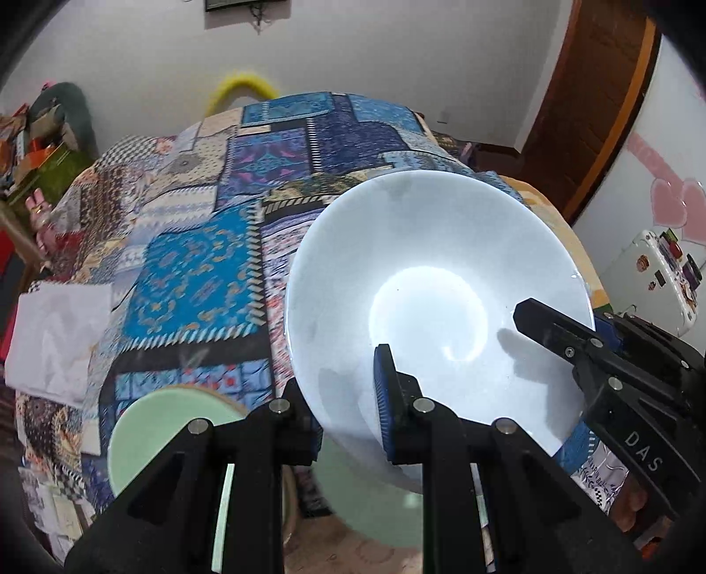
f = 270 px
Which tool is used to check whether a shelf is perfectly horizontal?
A spirit level
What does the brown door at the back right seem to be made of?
Wood
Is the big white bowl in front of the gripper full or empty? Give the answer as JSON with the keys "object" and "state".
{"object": "white bowl", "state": "empty"}
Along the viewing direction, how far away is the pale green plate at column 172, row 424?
159 millimetres
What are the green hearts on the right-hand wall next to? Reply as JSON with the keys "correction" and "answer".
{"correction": "The hearts on the wall are pink, not green.", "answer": "They are next to each other, above a white object with small colourful things on it."}
